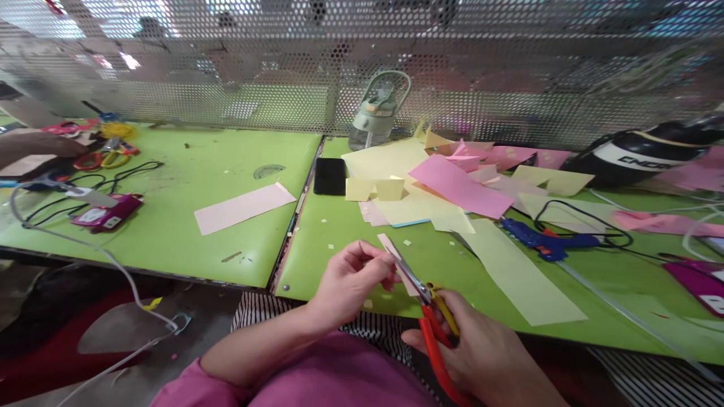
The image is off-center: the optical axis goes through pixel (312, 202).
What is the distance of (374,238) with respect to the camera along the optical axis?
0.33 m

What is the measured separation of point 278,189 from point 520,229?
479mm

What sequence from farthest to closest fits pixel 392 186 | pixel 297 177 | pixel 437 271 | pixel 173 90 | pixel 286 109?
1. pixel 173 90
2. pixel 286 109
3. pixel 297 177
4. pixel 392 186
5. pixel 437 271

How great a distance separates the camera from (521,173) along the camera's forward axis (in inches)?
16.87

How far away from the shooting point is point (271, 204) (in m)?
0.37

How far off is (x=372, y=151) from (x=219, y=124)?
55.9 cm

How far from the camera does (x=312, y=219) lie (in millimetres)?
362

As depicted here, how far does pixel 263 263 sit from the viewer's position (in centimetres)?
29.5

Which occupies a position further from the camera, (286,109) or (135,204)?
(286,109)

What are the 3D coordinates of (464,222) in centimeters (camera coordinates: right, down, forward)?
(29.6, 5.2, 34.9)

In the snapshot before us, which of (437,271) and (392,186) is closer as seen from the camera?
(437,271)

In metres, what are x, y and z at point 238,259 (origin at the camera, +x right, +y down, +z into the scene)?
(-0.125, 0.127, 0.300)

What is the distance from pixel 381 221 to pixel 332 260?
0.19 meters

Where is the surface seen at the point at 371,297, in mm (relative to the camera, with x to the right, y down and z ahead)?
(86, 186, 265)

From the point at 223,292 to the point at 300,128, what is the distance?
1149 mm

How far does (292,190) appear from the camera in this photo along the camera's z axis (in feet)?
1.36

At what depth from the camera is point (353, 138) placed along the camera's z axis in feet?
1.67

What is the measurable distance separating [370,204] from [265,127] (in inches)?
20.40

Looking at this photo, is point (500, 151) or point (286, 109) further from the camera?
point (286, 109)

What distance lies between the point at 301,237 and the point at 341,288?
0.528 ft

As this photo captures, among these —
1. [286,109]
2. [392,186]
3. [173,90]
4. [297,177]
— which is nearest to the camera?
[392,186]

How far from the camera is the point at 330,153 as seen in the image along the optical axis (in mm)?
530

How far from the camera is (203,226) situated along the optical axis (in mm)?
349
